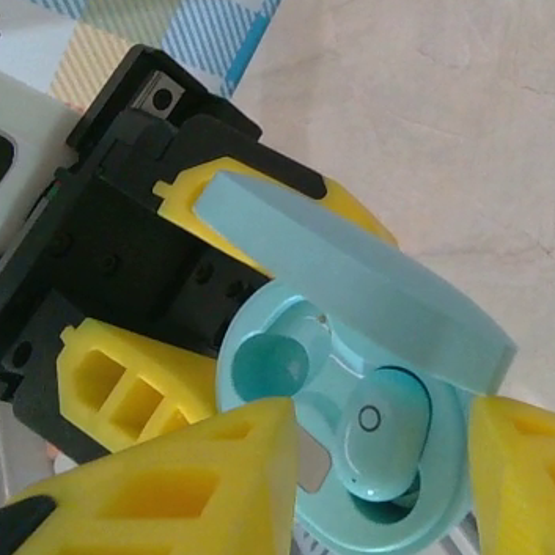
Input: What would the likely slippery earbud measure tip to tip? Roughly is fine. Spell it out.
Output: Twenty-two millimetres.
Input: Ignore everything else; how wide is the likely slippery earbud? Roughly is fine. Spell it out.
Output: Fifteen millimetres.
